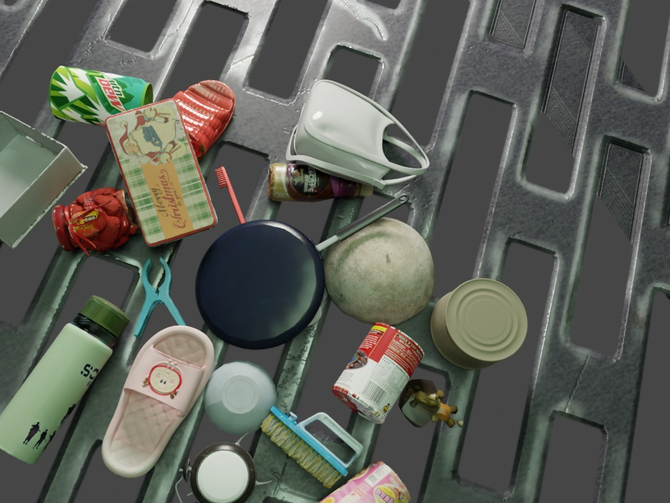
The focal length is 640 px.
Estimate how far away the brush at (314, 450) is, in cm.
89.6
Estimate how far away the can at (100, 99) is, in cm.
101.2
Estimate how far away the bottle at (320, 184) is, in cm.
101.8
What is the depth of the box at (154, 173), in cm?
96.6
